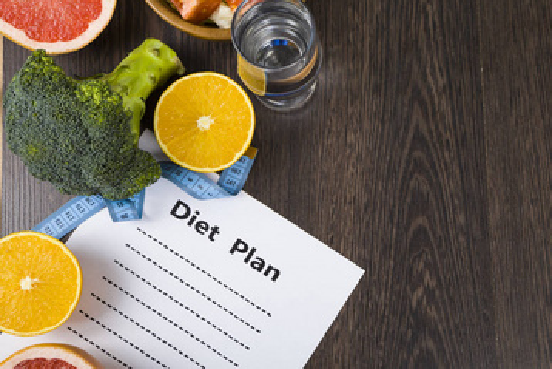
1. How far are the glass of water at [276, 48] and the orange slice at [204, 122] from each other in centimetres? Roughly is fine. Leave out the unit.
8
2. How far are the blue measuring tape at [138, 201] and the red tomato at [193, 0] from each other in centimetres? Roughly is fine. Leave out the unit.
16
3. Does a 20 cm opening suffice to grasp the orange slice at [204, 122] across its width? Reply YES or NO.
YES
